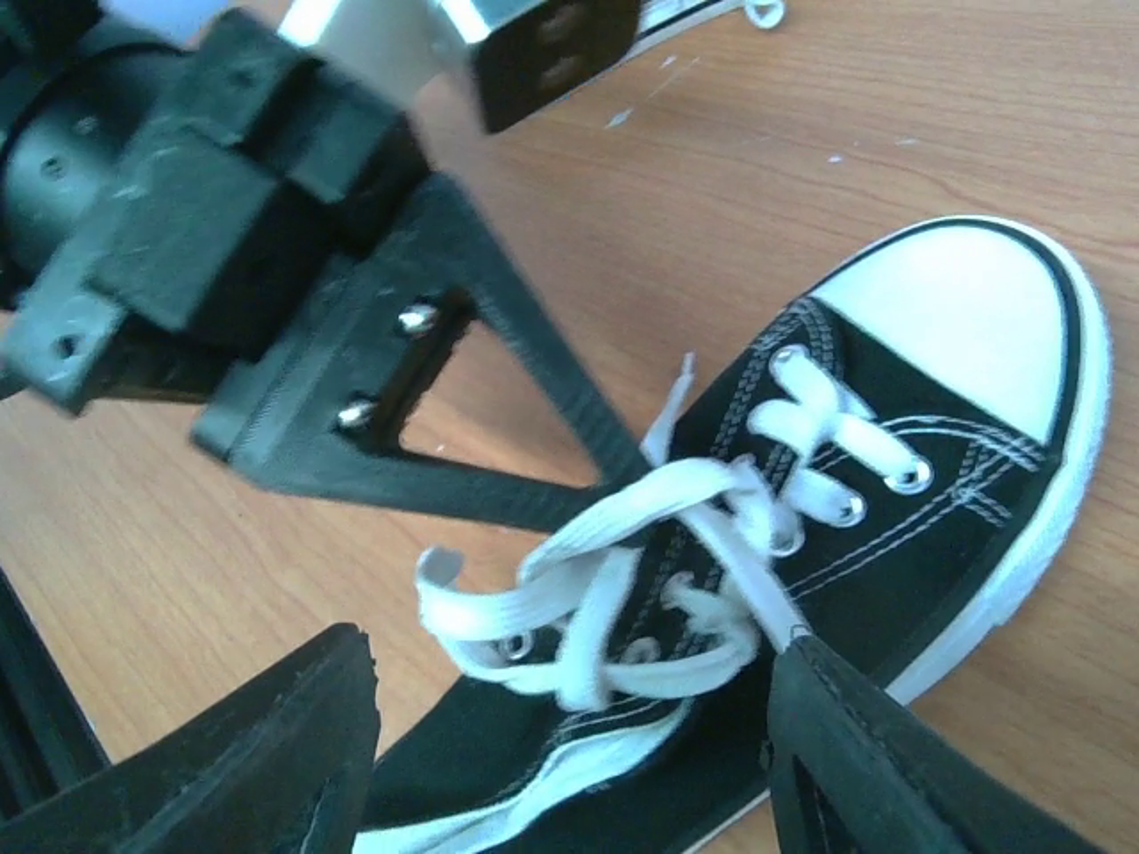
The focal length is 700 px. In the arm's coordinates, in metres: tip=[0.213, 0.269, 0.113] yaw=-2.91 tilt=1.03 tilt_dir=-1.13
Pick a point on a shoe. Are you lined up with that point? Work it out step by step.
Shoe: at (872, 484)
Spot straight below the gripper: (672, 731)
Offset right in the picture ≈ 0.049 m
Offset up in the picture ≈ 0.053 m
Picture right, in the arm's axes = (cos(yaw), sin(yaw)) = (cos(-2.91), sin(-2.91)) = (-0.973, -0.230)
Picture up, in the arm's axes = (-sin(yaw), cos(yaw)) = (0.230, -0.973)
Move = offset right · picture right + offset up · picture up = 0.049 · (-0.973, -0.230) + 0.053 · (0.230, -0.973) = (-0.035, -0.063) m
Goal = tip + move = (0.213, 0.269) + (-0.035, -0.063) = (0.178, 0.206) m
Length of the move = √((-0.035)² + (-0.063)²) = 0.072 m
Lined up (within 0.02 m)? 0.072 ≥ 0.02, so no
